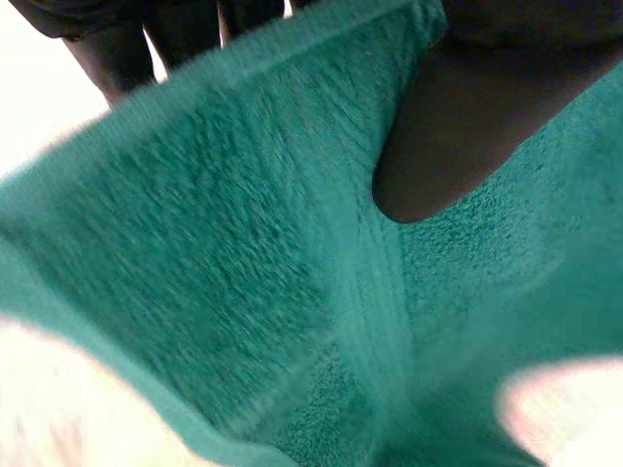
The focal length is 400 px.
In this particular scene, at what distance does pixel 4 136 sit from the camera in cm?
61.6

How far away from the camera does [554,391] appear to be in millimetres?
555

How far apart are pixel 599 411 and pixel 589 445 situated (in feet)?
0.16

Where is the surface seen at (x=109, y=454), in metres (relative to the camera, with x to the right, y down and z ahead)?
(-0.251, 0.275, 0.484)

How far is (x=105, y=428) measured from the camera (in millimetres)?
493

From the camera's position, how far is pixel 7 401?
49.4cm

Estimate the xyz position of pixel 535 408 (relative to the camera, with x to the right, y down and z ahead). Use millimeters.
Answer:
(310, 243, 545)

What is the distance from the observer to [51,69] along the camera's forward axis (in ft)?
2.18

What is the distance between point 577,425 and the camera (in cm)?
54.1

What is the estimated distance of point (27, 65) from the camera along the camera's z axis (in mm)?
664

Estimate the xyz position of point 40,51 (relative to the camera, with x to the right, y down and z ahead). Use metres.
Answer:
(-0.468, -0.315, 0.676)

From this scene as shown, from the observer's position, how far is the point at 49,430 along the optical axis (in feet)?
1.60

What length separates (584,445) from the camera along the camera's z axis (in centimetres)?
53.3

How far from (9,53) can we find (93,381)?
57.6 cm
